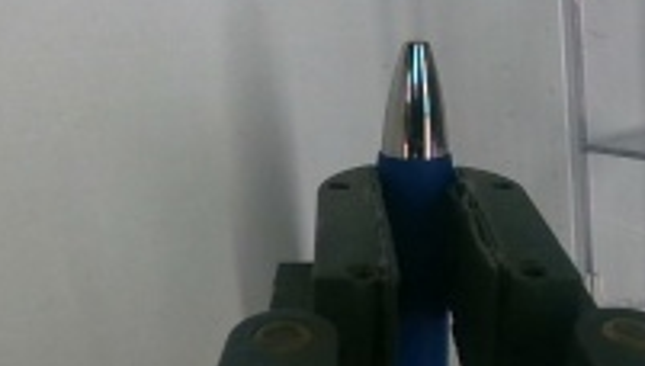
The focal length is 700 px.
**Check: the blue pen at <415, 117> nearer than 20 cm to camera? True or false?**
true

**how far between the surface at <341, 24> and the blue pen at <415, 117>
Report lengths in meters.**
approximately 0.047 m

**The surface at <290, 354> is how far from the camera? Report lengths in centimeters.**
approximately 6.9 cm

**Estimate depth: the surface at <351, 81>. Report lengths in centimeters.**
approximately 14.4 cm

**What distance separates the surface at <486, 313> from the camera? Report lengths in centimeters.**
approximately 8.1 cm

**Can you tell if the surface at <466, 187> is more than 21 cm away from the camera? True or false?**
false

